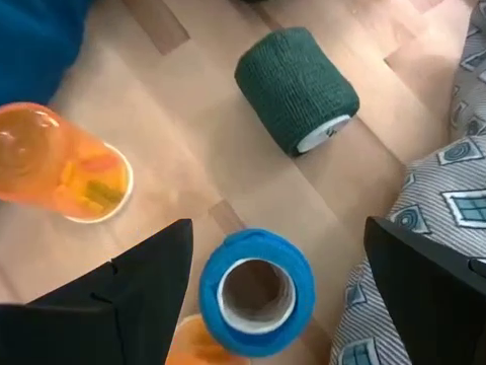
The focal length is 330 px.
Q1. camera frame (x right, y down, z forward): where is the orange vial relative to the fingertip point, in centimetres?
A1. [-9.8, -2.6, 2.6]

